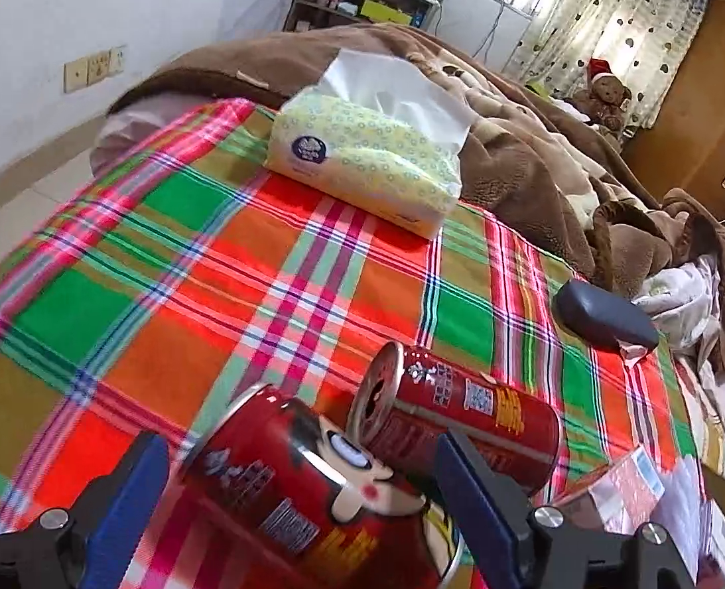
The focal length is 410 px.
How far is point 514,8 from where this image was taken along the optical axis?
1888mm

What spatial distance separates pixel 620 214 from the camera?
0.63 metres

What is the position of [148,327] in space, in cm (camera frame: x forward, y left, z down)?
(16.2, 9.3, 1.4)

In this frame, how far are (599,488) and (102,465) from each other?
0.20 meters

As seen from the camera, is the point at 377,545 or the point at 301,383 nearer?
the point at 377,545

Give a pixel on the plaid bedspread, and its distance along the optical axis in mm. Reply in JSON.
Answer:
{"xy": [150, 284], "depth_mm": 177}

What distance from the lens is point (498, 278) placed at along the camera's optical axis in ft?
1.00

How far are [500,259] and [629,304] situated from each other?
15.4 cm

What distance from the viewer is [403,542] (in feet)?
0.33

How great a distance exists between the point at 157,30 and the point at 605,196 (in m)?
1.35

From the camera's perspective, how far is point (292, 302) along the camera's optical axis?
0.681ft

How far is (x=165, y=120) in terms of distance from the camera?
14.90 inches

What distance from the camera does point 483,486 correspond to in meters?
0.08

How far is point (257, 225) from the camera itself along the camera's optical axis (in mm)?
238

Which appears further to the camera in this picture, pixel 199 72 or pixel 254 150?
pixel 199 72

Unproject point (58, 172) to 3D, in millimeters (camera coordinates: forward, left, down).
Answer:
(832, 790, -350)

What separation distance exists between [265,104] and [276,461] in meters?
0.38

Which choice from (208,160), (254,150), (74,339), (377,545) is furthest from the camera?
(254,150)
